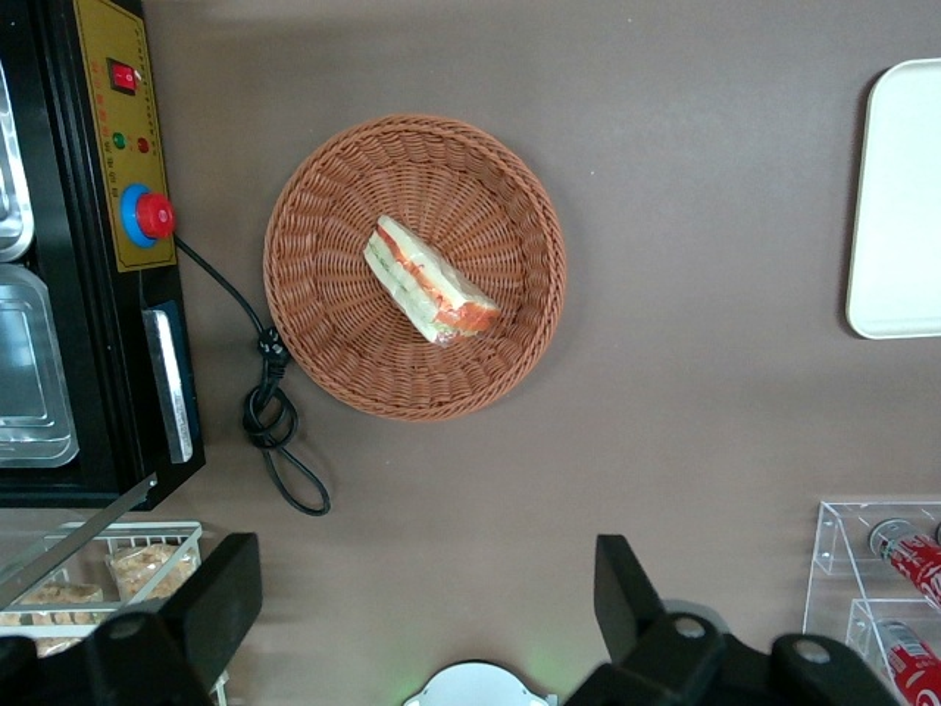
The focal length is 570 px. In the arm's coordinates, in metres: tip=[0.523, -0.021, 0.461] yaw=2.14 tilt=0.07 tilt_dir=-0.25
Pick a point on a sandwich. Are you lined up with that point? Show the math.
Sandwich: pixel (431, 281)
Going straight down, the gripper lands at: (480, 328)
Offset right in the picture ≈ -0.041 m
Offset up in the picture ≈ 0.047 m
Picture right, in the arm's axes = (cos(yaw), sin(yaw)) = (cos(2.14), sin(2.14)) = (-0.539, 0.842)
Picture up, in the arm's axes = (-sin(yaw), cos(yaw)) = (-0.842, -0.539)
Move = offset right × picture right + offset up × picture up = -0.041 × (-0.539, 0.842) + 0.047 × (-0.842, -0.539) = (-0.017, -0.060) m
New position = tip + move = (0.523, -0.021) + (-0.017, -0.060) = (0.506, -0.081) m
Distance to move = √((-0.017)² + (-0.060)²) = 0.062 m
Lined up (within 0.02 m)? 0.062 ≥ 0.02, so no
